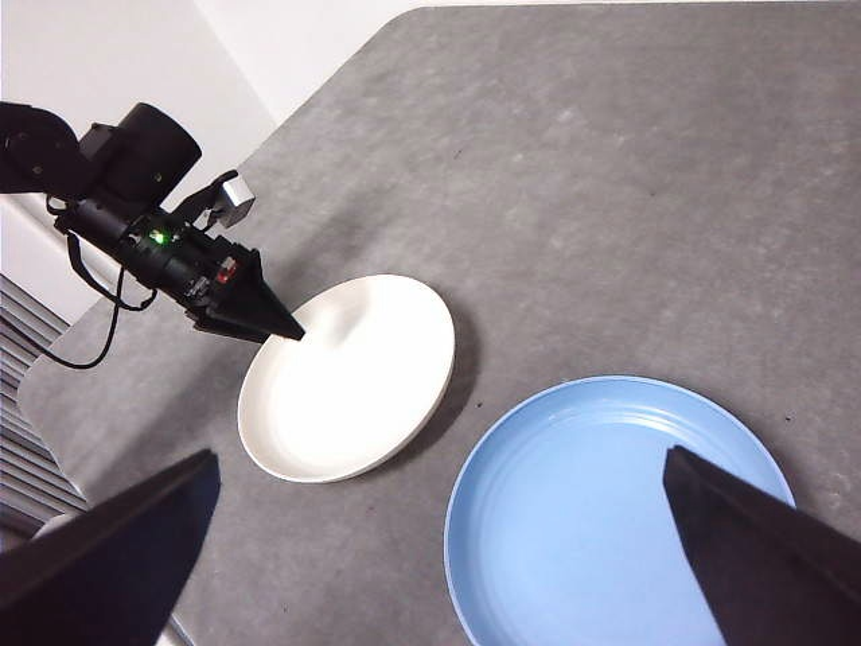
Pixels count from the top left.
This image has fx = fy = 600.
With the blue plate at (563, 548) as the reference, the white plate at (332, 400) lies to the left in the picture.
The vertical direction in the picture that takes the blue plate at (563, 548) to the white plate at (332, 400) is up.
